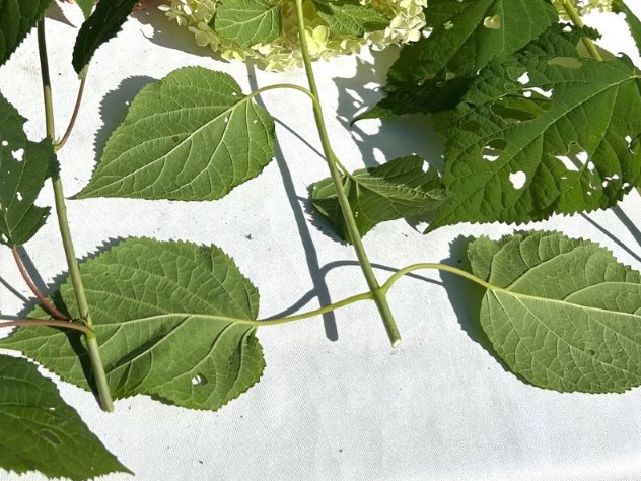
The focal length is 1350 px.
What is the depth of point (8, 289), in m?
0.703
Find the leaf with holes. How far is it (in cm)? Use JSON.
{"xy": [159, 326], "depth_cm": 68.7}
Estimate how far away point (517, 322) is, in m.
0.731
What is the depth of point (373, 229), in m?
0.785
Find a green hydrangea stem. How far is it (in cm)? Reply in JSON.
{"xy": [66, 241], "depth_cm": 69.7}
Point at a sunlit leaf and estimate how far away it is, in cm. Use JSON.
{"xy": [580, 315], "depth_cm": 73.7}
